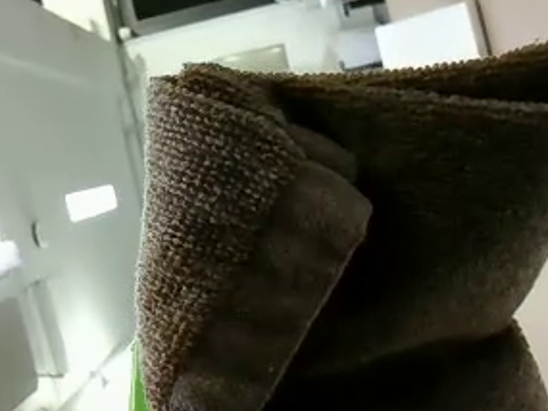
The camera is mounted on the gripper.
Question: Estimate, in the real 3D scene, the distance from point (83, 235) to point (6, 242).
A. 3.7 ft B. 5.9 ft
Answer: A

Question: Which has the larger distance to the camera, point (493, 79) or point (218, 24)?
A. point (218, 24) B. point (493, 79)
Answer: A

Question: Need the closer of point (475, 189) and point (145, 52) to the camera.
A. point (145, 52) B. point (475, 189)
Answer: B

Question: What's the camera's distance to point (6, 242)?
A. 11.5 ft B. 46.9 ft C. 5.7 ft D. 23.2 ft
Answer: A

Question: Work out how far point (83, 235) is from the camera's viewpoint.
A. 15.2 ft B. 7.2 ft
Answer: A

